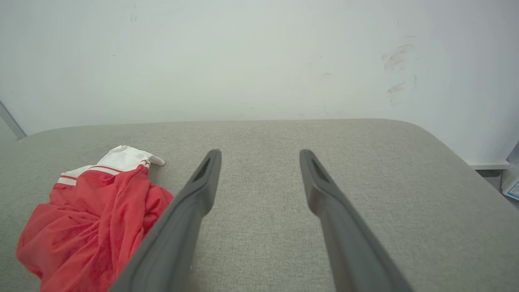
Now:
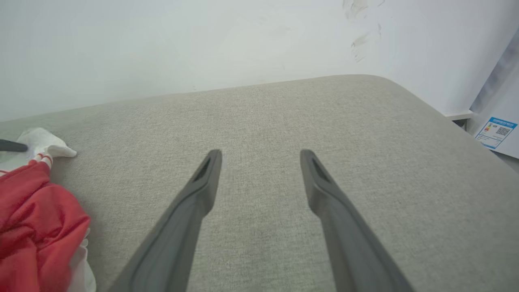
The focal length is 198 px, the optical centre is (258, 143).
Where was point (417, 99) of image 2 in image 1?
[446, 150]
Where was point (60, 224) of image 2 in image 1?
hidden
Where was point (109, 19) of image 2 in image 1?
[186, 56]
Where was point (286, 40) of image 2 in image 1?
[328, 83]
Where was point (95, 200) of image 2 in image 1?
hidden
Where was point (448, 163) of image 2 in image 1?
[468, 210]
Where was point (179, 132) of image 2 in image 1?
[241, 156]
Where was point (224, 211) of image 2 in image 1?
[281, 223]
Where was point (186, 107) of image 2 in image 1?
[244, 135]
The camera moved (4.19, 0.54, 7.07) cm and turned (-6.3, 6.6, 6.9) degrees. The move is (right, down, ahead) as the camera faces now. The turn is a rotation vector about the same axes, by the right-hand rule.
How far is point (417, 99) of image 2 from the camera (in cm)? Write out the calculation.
Same point in image 1: (446, 150)
Lens distortion: too large to triangulate
Depth ≈ 33.6 cm
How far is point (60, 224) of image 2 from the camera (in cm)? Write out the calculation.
Same point in image 1: hidden, so can't triangulate
Depth ≈ 14.9 cm
